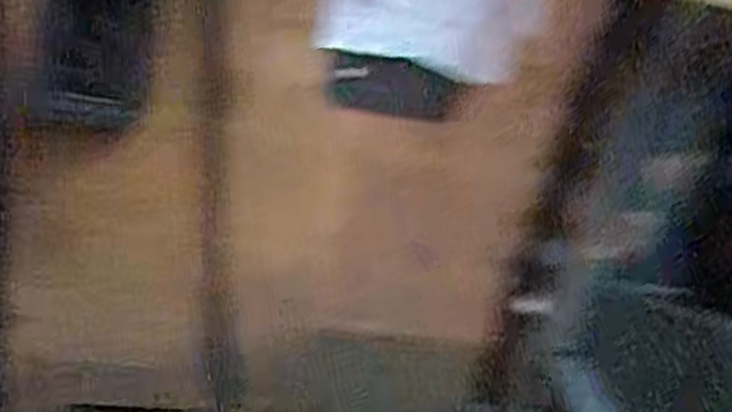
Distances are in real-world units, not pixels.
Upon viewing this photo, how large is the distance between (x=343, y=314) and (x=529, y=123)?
0.353 metres

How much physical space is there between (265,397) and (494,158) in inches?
18.21

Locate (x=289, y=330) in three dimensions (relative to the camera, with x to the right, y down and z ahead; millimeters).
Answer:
(-103, 168, 1015)

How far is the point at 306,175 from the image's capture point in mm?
909

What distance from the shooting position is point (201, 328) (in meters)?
0.995

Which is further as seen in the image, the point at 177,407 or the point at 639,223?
the point at 177,407

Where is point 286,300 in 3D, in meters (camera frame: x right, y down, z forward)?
(-0.105, 0.125, 0.999)

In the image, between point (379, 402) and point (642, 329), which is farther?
point (379, 402)

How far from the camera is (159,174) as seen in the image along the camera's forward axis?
85.0 cm

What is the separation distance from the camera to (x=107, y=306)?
967 mm

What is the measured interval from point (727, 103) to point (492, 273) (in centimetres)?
37.9

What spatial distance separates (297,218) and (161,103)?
0.851ft

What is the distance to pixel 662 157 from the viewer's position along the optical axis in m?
0.748

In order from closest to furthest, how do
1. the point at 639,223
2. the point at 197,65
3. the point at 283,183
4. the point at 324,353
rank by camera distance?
the point at 197,65 < the point at 639,223 < the point at 283,183 < the point at 324,353

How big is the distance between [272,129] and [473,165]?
24.9 cm

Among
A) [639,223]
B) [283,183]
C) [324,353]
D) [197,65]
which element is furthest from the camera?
[324,353]

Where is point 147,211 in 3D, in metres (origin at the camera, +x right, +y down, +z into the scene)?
(-0.257, 0.007, 0.886)

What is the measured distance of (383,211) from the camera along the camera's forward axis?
3.125 feet

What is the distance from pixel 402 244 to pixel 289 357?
225 mm

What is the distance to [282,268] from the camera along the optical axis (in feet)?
3.242

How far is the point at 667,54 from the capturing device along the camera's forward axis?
2.348 ft

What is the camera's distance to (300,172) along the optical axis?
908mm

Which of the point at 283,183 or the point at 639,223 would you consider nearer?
the point at 639,223
